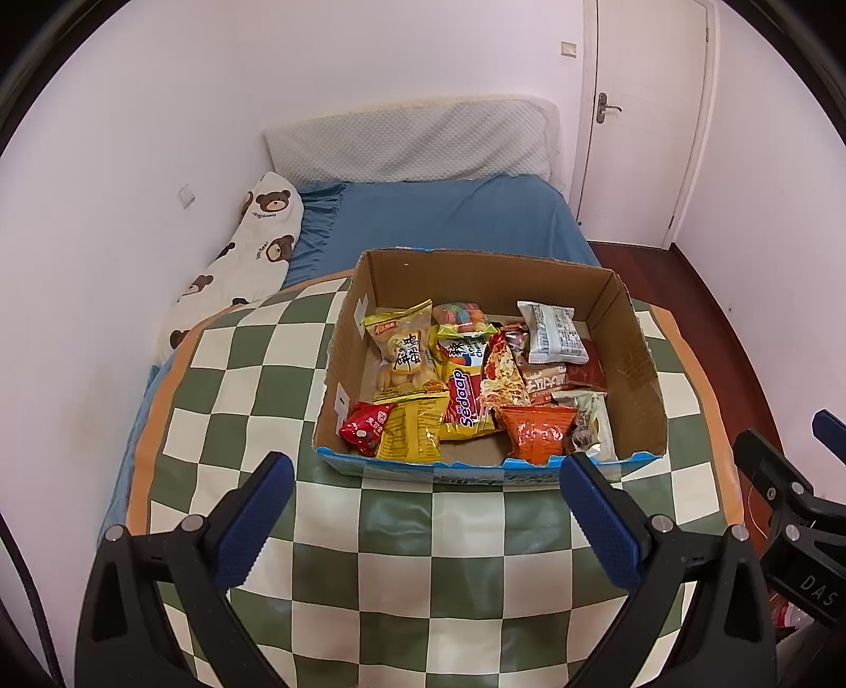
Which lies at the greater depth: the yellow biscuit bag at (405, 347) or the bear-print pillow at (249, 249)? The bear-print pillow lies farther out.
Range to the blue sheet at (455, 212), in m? The camera is 1.315 m from the blue sheet at (455, 212).
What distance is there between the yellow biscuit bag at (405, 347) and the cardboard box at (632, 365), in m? It's about 0.275 m.
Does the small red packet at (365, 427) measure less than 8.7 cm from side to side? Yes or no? Yes
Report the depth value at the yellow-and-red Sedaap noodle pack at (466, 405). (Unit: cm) Roughly 35.8 cm from the viewpoint.
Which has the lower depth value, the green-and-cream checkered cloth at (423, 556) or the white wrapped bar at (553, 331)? That's the green-and-cream checkered cloth.
